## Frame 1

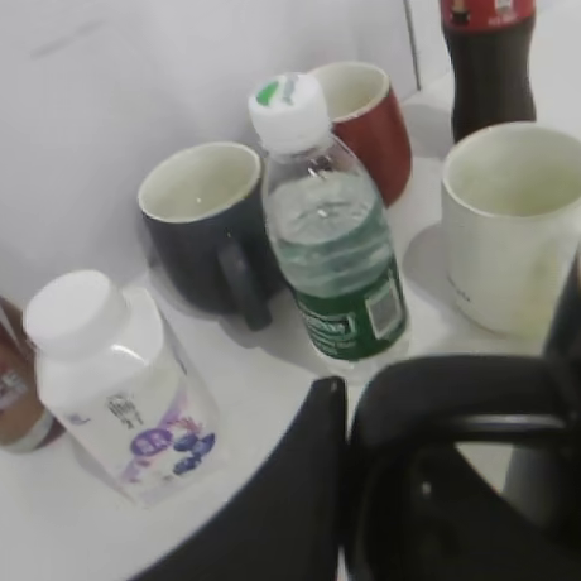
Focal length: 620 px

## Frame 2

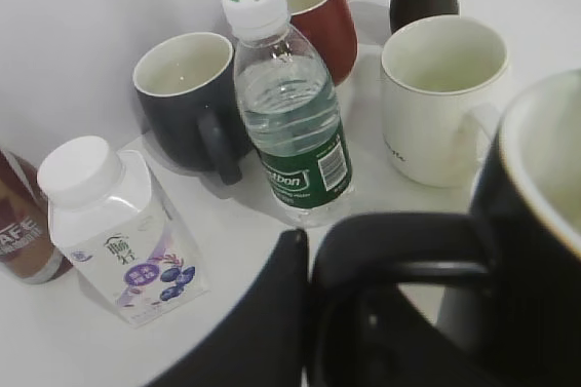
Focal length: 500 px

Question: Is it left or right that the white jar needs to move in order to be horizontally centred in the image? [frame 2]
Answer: Right.

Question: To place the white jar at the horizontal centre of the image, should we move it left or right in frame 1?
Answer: Right.

